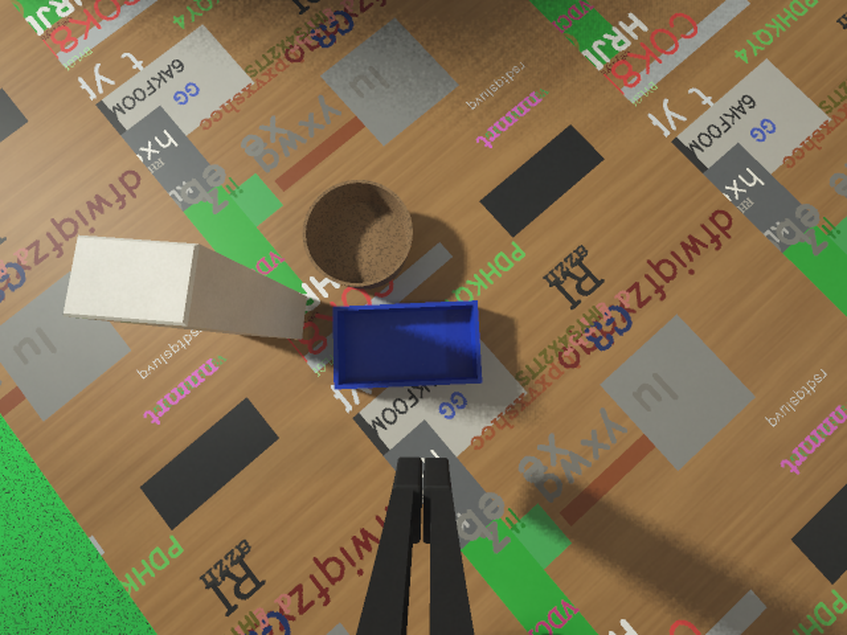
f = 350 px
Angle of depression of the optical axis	84°
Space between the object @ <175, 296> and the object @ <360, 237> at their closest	14 millimeters
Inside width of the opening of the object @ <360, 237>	46 millimeters
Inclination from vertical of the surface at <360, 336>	90°
